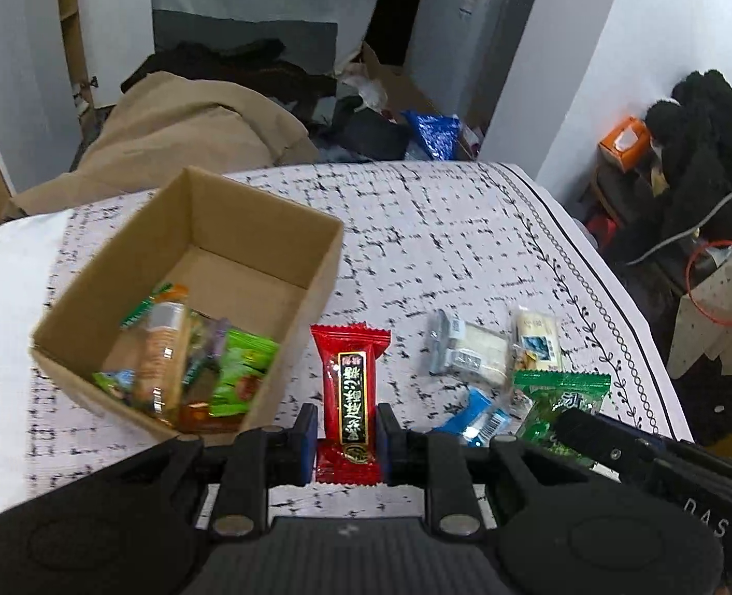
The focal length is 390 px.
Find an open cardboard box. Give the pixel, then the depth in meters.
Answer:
(268, 218), 0.317 meters

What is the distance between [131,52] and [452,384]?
1.799 m

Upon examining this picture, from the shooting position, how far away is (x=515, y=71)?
0.845 metres

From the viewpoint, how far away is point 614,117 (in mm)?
775

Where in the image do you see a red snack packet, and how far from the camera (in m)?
(351,390), 0.139 m

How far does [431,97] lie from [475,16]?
0.426 meters

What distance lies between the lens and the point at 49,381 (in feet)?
0.835

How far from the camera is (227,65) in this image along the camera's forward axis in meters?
1.247

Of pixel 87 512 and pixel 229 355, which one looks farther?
pixel 229 355

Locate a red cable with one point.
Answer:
(688, 272)

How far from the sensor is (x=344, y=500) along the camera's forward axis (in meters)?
0.262

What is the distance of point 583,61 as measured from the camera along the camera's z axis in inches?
25.36

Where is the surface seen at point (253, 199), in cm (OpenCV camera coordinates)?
(-9.4, -8.3, 30.7)

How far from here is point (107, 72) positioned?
3.969ft

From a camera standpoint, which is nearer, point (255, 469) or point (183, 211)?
point (255, 469)

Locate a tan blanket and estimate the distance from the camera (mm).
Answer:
(180, 125), 619 mm

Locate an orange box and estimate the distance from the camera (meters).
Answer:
(626, 141), 0.778 meters

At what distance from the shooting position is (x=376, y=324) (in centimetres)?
36.8

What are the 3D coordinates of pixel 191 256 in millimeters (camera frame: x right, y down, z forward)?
(-173, -42, 357)

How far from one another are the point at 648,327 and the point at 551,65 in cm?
68.7

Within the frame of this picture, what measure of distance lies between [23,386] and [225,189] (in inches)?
10.52

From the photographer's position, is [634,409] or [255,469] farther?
[634,409]
